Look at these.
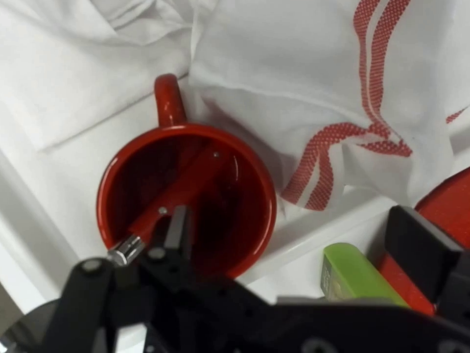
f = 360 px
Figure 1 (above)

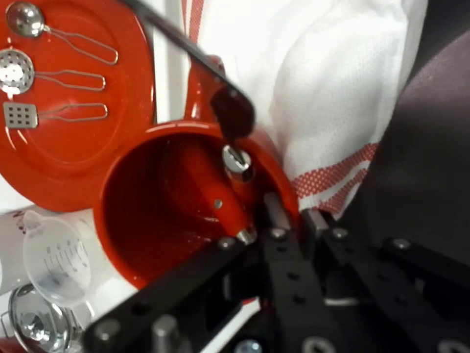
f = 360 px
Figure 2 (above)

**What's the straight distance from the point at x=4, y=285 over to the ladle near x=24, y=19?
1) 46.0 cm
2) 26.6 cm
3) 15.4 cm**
2

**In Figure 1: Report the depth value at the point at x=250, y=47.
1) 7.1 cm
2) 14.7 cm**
2

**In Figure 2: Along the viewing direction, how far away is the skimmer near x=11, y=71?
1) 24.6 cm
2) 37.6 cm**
2

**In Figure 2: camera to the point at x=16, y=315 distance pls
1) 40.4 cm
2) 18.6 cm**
1

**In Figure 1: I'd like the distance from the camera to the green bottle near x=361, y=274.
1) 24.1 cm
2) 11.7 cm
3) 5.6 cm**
1

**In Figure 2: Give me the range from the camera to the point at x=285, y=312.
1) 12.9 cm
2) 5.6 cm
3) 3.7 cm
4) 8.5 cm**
4

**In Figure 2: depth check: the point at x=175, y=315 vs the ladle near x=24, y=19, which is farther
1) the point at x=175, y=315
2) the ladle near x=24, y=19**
2

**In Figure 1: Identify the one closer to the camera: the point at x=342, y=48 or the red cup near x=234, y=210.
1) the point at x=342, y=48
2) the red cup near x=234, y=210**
1

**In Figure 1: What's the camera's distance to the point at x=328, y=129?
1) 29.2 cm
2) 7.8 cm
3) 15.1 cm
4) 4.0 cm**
3

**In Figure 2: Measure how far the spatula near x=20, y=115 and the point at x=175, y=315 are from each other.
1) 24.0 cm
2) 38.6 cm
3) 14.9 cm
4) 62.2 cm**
2

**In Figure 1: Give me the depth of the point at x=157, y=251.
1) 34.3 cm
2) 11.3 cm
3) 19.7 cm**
2

